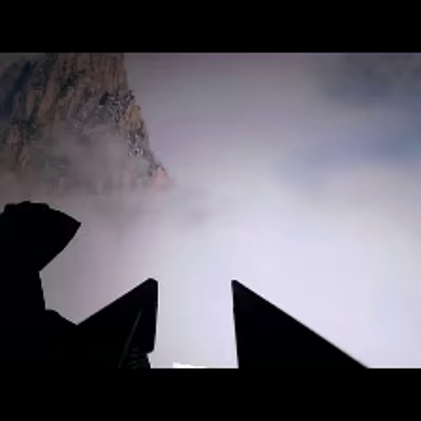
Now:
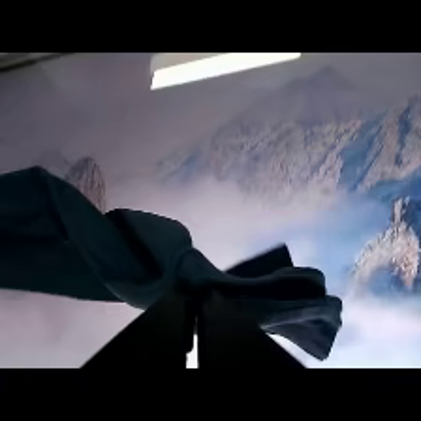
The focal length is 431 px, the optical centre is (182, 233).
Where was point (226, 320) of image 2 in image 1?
on the gripper
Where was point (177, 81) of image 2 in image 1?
out of view
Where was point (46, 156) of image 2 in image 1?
out of view
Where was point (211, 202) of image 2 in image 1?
[146, 81]
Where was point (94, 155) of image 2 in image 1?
out of view
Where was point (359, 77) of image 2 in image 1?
out of view
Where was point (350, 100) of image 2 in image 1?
out of view
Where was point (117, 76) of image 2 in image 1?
out of view
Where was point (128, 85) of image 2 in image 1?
out of view
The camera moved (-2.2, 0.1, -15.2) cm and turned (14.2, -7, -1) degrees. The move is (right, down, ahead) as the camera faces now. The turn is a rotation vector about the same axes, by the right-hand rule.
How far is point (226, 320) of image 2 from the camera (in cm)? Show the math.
In image 1: it moves with the camera, so can't triangulate
Estimated depth: about 15.5 cm
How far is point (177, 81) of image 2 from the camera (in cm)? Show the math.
In image 1: out of view, so can't triangulate
Estimated depth: about 87.2 cm
